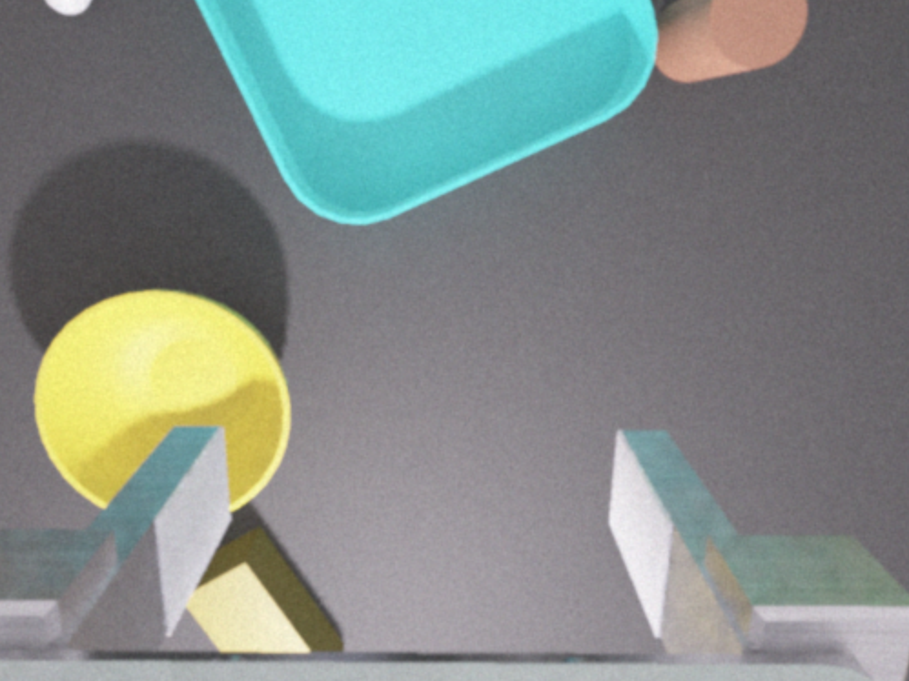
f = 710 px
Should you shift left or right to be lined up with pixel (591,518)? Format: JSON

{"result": "right"}

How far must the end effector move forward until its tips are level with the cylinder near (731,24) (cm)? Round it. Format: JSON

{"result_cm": 26}

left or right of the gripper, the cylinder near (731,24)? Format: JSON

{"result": "right"}

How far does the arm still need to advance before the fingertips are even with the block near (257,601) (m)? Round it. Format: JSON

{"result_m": 0.28}

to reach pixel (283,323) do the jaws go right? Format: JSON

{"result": false}

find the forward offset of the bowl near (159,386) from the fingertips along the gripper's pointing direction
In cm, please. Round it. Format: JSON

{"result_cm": 32}

